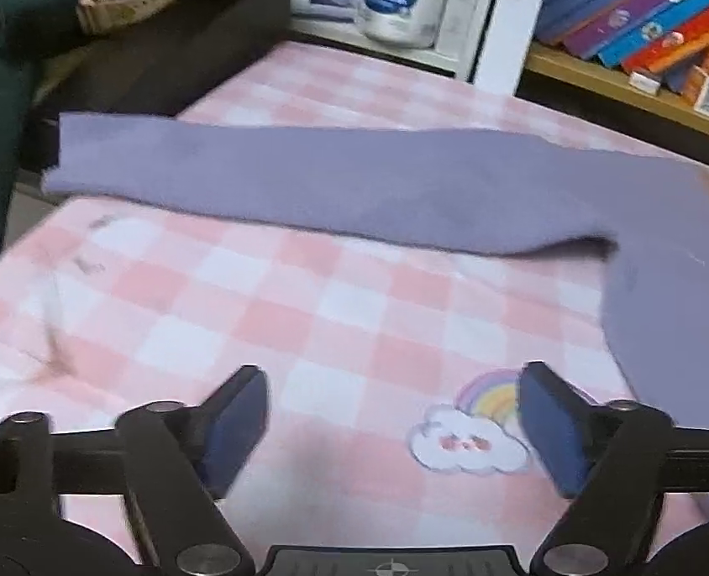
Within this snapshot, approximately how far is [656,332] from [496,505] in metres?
0.130

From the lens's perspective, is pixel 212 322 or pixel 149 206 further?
pixel 149 206

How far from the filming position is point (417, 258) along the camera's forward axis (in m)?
0.285

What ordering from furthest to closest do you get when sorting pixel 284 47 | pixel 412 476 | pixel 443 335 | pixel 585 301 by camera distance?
pixel 284 47
pixel 585 301
pixel 443 335
pixel 412 476

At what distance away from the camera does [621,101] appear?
56.8 cm

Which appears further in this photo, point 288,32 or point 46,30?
point 288,32

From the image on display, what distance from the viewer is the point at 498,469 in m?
0.197

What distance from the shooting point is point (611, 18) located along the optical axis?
1.911ft

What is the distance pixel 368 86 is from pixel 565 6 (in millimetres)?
281

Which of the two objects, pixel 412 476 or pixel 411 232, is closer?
pixel 412 476

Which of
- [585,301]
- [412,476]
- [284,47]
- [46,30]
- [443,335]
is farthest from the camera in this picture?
[284,47]

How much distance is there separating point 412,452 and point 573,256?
6.51 inches

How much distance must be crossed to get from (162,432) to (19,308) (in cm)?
13.4

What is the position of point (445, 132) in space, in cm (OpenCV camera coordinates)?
(6.1, -10.4, 40.7)

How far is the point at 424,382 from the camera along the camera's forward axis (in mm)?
224

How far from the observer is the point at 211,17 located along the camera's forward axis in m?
0.429

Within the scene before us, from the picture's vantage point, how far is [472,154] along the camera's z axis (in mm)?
382

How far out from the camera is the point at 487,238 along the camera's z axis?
0.989 feet

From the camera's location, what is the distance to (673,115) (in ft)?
1.838

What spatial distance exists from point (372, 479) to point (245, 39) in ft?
1.344

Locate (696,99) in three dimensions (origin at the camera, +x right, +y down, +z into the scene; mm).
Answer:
(352, -188, 556)

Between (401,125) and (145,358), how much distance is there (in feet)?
0.892

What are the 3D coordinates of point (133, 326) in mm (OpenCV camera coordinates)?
(-74, 14, 201)
